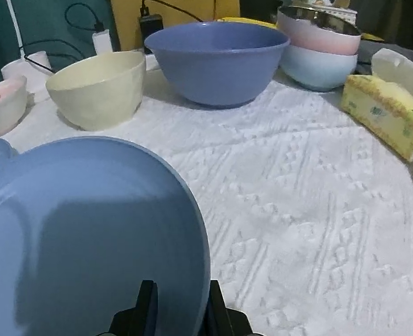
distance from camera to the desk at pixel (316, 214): 19 centimeters
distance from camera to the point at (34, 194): 17 centimeters
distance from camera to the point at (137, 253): 14 centimeters
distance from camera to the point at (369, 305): 14 centimeters
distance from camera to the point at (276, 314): 14 centimeters
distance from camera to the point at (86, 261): 15 centimeters
